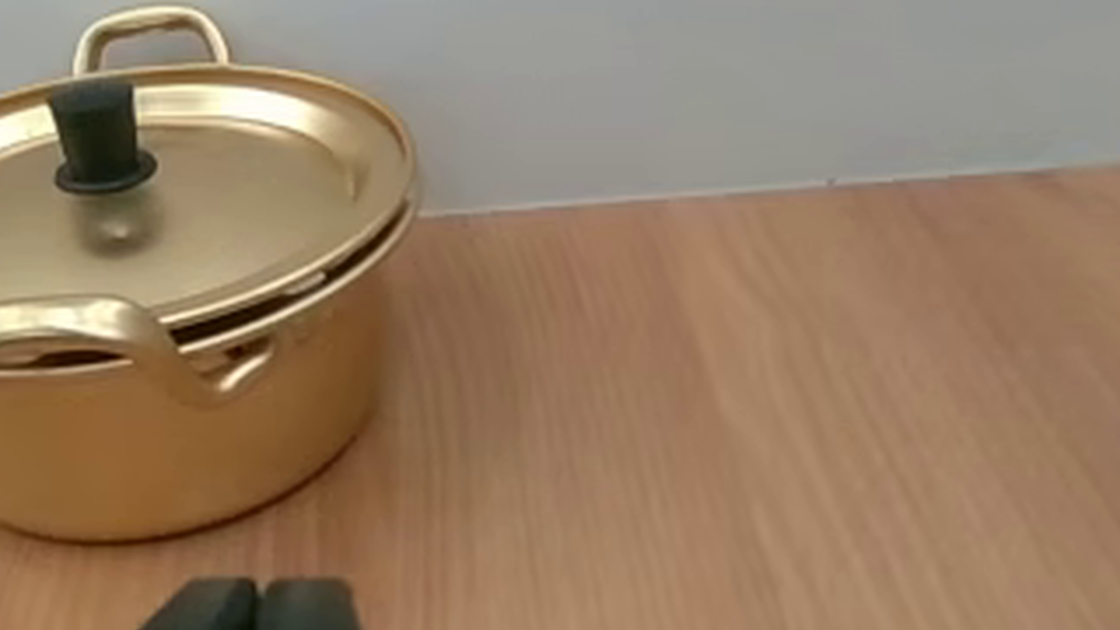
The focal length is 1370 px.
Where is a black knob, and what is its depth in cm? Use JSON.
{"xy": [96, 120], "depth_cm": 35.7}
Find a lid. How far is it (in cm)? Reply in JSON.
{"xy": [183, 190], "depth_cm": 37.1}
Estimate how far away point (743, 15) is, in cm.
46.9
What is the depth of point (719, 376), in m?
0.40
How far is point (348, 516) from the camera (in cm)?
35.8
